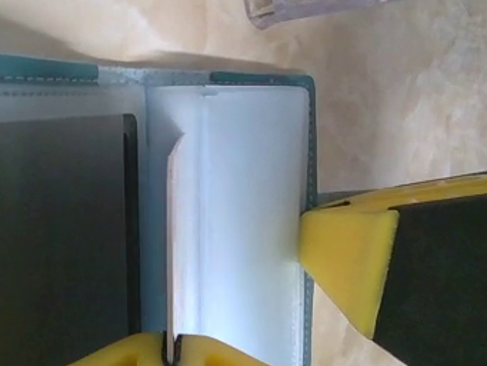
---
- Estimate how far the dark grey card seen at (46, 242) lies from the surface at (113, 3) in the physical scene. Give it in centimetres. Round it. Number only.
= 6
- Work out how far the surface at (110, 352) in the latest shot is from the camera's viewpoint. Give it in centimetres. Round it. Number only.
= 8
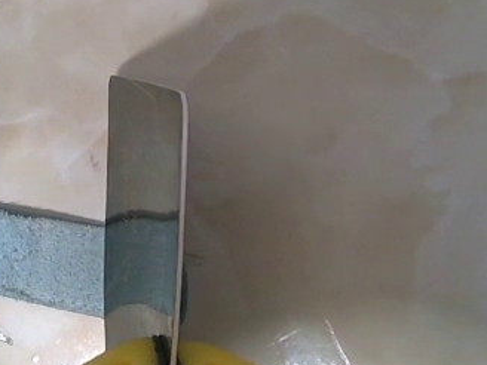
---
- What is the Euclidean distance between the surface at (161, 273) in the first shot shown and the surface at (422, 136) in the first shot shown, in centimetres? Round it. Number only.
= 21
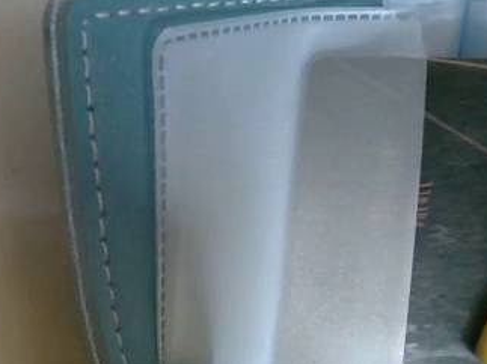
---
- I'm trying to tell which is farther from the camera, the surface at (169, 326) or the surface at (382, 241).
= surface at (382, 241)
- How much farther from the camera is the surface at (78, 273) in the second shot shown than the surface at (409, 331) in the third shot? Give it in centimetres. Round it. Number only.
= 2
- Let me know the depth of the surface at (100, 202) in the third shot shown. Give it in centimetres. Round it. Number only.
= 6
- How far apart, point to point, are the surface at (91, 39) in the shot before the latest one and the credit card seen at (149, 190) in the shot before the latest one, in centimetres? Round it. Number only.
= 4
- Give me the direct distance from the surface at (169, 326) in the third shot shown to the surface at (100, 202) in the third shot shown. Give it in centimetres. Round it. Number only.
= 2
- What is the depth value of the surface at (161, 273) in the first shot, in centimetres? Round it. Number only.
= 12
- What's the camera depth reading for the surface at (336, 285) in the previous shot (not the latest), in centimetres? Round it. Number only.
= 12
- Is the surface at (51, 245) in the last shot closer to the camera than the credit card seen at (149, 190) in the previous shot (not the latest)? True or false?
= true
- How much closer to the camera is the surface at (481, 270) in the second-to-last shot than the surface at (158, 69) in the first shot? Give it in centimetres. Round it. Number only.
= 2
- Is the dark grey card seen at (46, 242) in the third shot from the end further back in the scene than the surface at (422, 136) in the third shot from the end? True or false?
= false
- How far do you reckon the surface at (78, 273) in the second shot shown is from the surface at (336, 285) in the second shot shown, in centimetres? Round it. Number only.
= 6
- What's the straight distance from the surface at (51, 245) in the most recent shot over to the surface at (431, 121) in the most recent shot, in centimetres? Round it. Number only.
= 6
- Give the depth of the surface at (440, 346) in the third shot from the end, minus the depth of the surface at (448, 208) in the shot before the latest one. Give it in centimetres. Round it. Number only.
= 4
